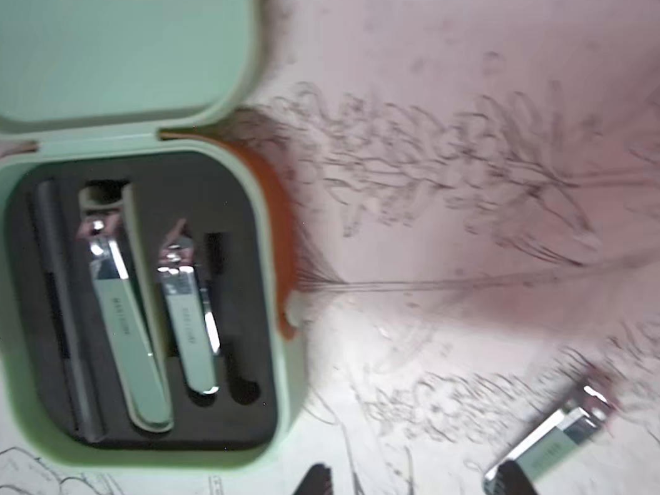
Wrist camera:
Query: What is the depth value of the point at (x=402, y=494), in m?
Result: 0.159
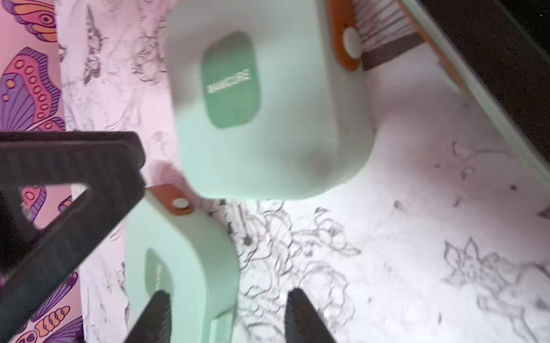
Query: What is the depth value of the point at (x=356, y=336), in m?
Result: 0.161
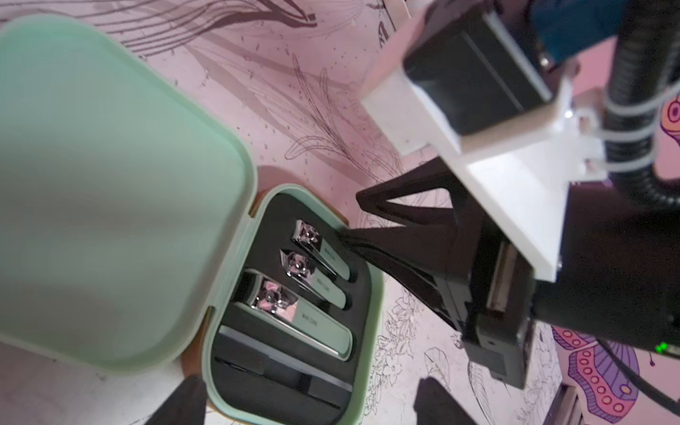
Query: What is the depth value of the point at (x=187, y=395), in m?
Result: 0.081
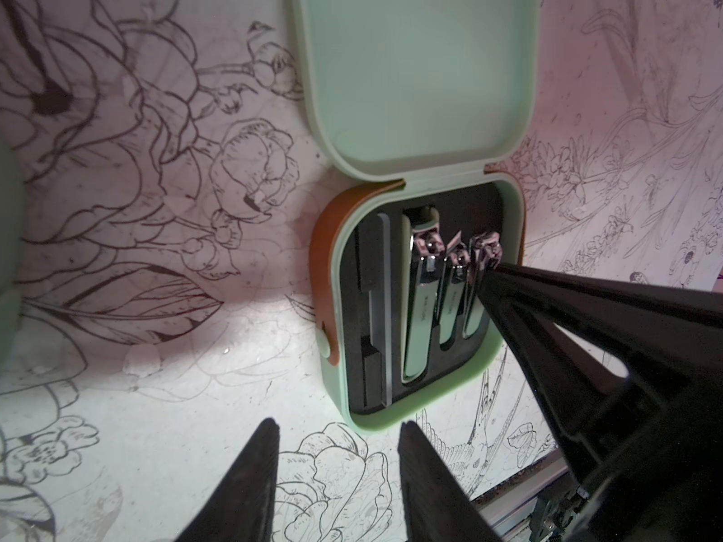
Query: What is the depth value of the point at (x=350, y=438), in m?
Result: 0.166
